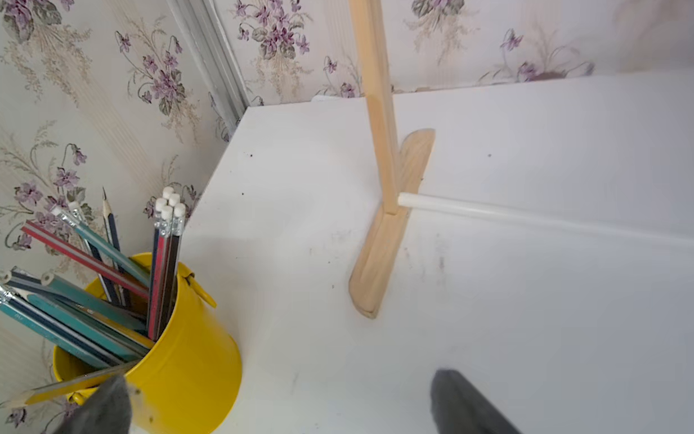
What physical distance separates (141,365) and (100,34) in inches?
13.89

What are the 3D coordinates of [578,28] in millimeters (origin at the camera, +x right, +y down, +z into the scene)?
(268, -211, 479)

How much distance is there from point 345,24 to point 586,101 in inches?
11.78

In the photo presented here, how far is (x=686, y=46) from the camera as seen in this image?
0.47 m

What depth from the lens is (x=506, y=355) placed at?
308mm

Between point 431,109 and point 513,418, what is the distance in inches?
13.11

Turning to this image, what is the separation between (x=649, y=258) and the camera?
336mm

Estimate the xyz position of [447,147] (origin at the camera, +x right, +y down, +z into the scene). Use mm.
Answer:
(110, -77, 451)

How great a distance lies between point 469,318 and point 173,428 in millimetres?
239

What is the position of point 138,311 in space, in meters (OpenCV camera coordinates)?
(-0.164, 0.069, 0.282)

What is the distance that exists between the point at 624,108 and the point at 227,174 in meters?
0.46

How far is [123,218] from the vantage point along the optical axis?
1.393 ft

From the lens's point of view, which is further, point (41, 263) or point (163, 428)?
point (41, 263)

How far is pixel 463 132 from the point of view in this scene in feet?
1.52

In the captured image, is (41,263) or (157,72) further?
(157,72)

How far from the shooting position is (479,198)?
401 millimetres

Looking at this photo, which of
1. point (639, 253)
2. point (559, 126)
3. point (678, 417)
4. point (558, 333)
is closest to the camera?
point (678, 417)

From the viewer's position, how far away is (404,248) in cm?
38.0

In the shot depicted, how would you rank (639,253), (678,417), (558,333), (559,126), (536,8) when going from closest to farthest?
(678,417)
(558,333)
(639,253)
(559,126)
(536,8)

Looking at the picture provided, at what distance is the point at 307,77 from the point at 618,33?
0.39 meters

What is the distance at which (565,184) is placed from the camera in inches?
15.47

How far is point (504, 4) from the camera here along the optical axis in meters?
0.47
